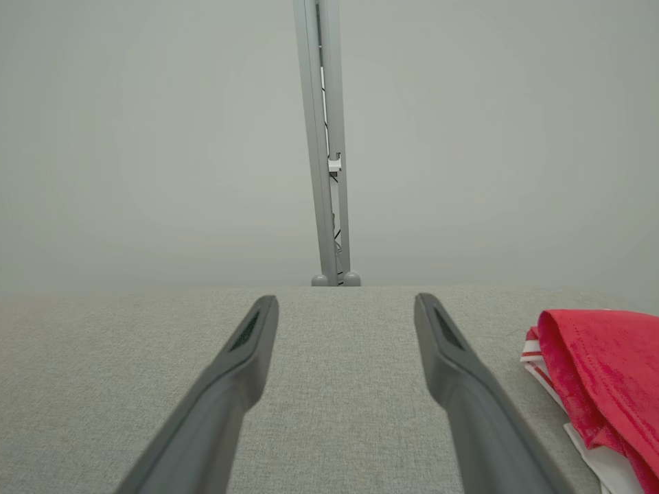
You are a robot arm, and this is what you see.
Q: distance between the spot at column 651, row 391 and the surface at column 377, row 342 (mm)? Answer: That's roughly 213 millimetres.
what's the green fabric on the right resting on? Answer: It's red, not green, and it's on the grey textured surface.
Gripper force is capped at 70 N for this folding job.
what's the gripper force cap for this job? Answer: 70 N
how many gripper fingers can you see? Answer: Two
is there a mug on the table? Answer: No, there's no mug in view.
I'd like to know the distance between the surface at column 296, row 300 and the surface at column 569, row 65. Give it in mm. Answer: I get 610 millimetres.
